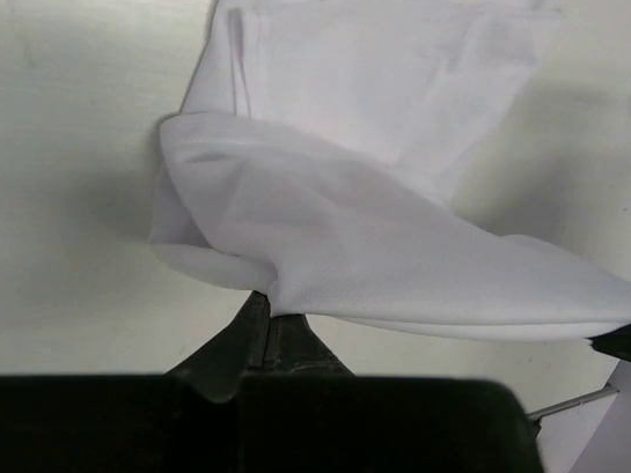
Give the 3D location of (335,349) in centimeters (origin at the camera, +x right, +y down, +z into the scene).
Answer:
(1.6, 9.4, 37.6)

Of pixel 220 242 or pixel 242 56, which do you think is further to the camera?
pixel 242 56

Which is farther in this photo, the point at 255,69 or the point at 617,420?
the point at 617,420

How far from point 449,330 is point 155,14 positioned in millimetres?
192

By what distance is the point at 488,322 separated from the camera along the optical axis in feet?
0.594

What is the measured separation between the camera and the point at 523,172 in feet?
1.249

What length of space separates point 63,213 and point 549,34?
331mm

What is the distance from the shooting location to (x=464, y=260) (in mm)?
190

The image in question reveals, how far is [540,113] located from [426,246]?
0.758 feet

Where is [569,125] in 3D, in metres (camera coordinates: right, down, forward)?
(0.206, -0.090, 0.380)

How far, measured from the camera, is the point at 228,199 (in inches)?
8.54

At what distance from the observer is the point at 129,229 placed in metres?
0.249

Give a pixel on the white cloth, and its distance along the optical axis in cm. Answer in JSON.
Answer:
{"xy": [394, 245], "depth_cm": 18.6}

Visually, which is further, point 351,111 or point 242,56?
point 351,111

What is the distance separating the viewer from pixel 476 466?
31 mm

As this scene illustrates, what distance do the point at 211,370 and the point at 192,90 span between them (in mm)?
186

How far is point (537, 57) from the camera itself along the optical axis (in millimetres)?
325

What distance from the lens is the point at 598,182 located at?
1.424ft
